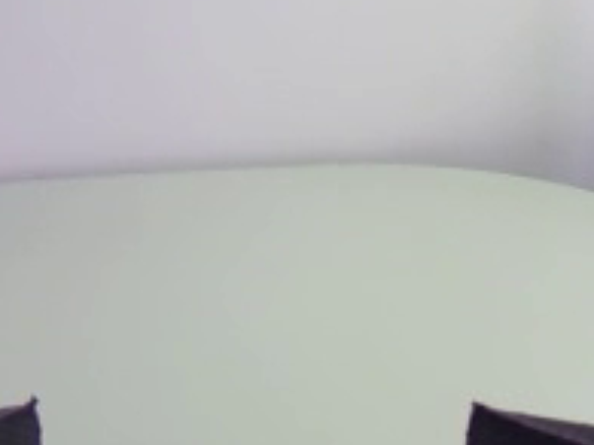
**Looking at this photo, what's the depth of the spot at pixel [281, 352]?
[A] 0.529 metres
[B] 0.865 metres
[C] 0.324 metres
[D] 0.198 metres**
A

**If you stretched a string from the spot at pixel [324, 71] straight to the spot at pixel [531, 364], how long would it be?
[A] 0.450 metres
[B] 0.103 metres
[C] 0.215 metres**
A

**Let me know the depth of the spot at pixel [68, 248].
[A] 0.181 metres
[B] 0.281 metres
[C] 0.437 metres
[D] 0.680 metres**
D

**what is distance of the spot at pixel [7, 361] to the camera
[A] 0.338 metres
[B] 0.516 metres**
B

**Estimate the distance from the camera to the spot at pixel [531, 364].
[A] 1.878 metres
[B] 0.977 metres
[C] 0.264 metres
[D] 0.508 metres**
D

